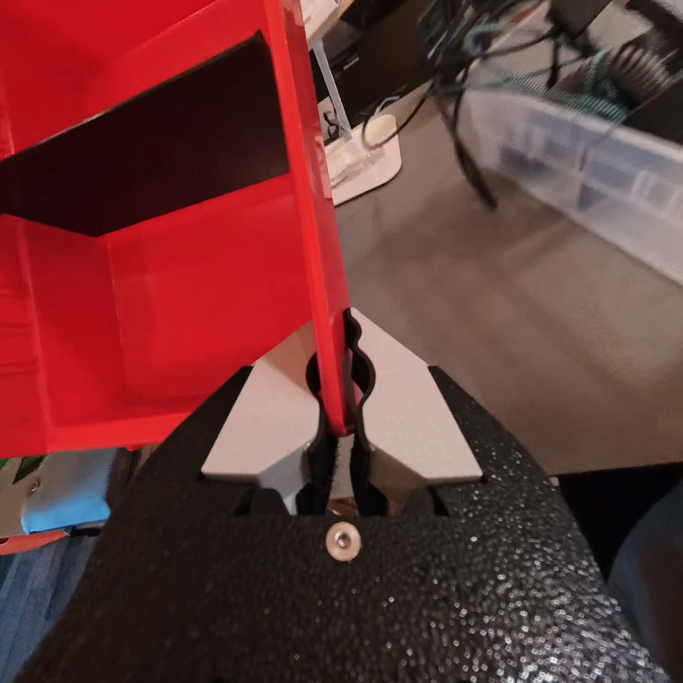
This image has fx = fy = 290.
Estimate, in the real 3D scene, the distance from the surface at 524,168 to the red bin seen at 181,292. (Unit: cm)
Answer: 32.9
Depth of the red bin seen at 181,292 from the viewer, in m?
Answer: 0.206
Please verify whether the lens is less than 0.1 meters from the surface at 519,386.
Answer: No.
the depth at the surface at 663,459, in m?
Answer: 0.185
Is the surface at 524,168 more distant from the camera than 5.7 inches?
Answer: Yes.
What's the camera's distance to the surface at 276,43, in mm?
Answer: 92
